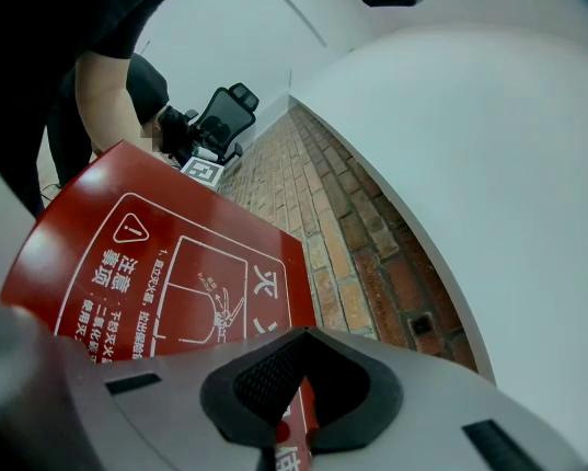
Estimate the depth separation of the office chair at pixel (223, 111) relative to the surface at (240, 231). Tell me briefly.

Roughly 133.2 centimetres.

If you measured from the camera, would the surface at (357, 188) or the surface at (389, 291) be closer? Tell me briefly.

The surface at (389, 291), by the look of it.

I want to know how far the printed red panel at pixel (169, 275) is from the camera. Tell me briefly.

The camera is 7.6 centimetres from the printed red panel at pixel (169, 275).

